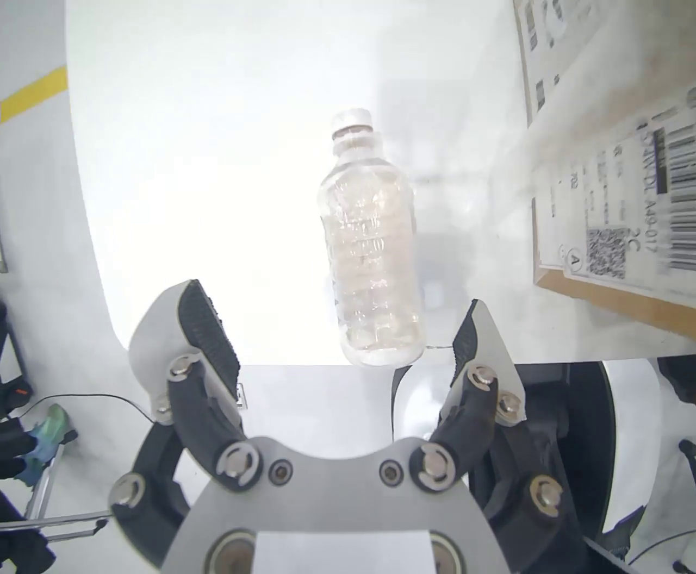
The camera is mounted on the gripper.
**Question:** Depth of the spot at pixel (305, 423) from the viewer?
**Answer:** The spot at pixel (305, 423) sits about 40.3 in away.

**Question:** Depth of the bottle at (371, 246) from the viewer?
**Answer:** The bottle at (371, 246) sits about 7.4 in away.

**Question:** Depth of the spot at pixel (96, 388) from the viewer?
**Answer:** The spot at pixel (96, 388) sits about 45.1 in away.

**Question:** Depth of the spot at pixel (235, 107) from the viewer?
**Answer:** The spot at pixel (235, 107) sits about 8.7 in away.

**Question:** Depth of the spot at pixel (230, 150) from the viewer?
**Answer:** The spot at pixel (230, 150) sits about 9.1 in away.

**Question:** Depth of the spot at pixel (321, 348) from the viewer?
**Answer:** The spot at pixel (321, 348) sits about 10.1 in away.

